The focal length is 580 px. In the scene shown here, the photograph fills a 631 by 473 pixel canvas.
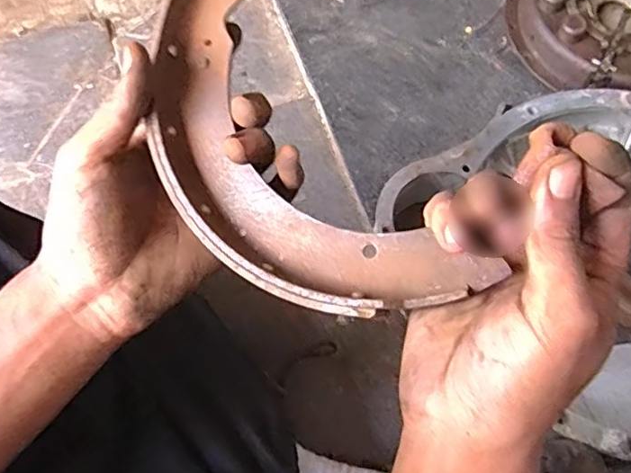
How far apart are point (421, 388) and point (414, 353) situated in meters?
0.015

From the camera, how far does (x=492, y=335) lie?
218 mm

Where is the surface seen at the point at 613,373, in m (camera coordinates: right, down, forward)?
(0.270, 0.125, 0.507)

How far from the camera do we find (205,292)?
55.4 cm

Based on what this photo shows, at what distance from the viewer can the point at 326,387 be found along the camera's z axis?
0.555 meters

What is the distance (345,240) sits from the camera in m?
0.274

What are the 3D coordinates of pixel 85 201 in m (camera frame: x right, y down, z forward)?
(-0.109, -0.017, 0.282)

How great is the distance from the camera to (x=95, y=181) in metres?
0.284

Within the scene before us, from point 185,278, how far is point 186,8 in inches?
5.67

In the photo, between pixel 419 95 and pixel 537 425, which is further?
pixel 419 95

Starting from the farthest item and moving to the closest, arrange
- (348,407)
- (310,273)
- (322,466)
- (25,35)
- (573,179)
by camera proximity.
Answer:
(25,35), (348,407), (322,466), (310,273), (573,179)

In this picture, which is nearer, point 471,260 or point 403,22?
point 471,260

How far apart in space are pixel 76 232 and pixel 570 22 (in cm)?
56.9

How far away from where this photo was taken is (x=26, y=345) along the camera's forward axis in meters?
0.296

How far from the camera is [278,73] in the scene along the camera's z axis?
26.88 inches

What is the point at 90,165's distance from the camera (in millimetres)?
285

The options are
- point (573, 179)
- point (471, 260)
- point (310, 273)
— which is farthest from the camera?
point (310, 273)

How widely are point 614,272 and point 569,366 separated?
5.3 centimetres

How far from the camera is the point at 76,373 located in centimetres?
31.1

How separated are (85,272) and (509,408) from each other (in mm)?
205

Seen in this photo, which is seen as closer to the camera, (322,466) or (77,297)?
(77,297)

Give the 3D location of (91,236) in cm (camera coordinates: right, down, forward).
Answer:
(-10.7, 0.0, 28.5)

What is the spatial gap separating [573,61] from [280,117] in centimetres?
33.6
